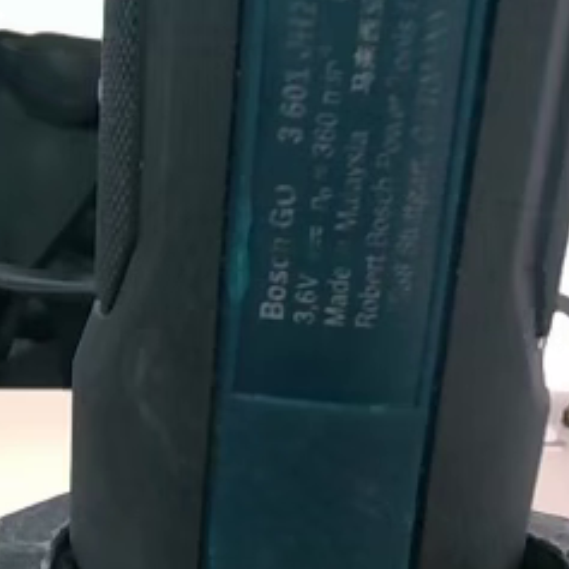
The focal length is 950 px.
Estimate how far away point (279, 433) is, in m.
0.064
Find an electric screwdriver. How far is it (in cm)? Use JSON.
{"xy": [351, 34], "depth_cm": 5.8}
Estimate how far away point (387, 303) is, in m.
0.061
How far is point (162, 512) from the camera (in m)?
0.068
